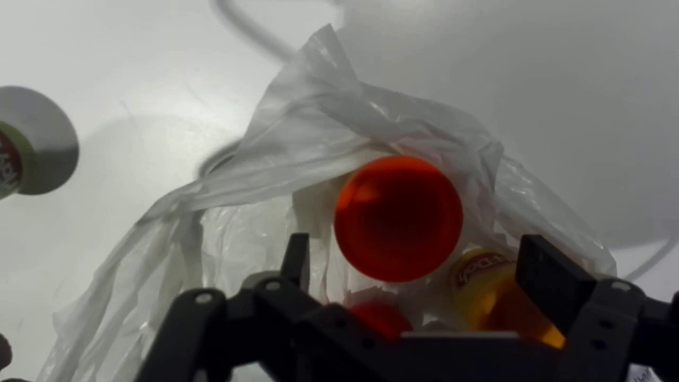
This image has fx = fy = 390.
distance camera the orange-yellow tub located at column 488, row 297
Answer in millimeters. Roughly is fine. approx. 174 mm
How far away from the viewer does the red-rimmed tub located at column 398, row 218 sit in millimeters? Roughly is fine. approx. 159 mm
What width must the gripper clear to close on the red-rimmed tub located at column 398, row 218 in millimeters? Roughly is fine. approx. 51 mm
Now find how far the orange-yellow tub located at column 488, row 297 is from the red-rimmed tub located at column 398, row 218. Answer in millimeters. Roughly is fine. approx. 58 mm
